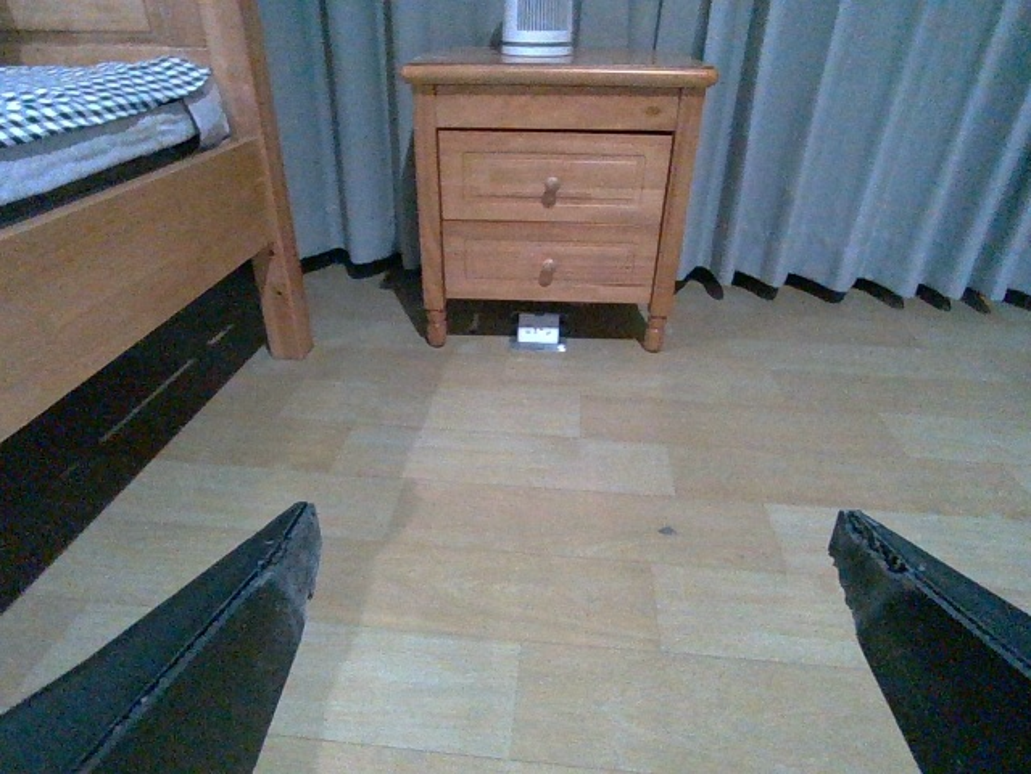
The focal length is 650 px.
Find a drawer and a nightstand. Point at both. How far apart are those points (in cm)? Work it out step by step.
Drawer: at (500, 176), depth: about 107.3 cm
Nightstand: at (553, 165), depth: about 105.8 cm
Gap in the image plane: about 8.9 cm
Depth gap = 107.3 - 105.8 = 1.5 cm
Total distance = sqrt(gap in the image plane^2 + depth gap^2) = sqrt(8.9^2 + 1.5^2) = 9.0 cm
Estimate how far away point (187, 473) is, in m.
0.93
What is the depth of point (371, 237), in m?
1.42
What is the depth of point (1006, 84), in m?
1.18
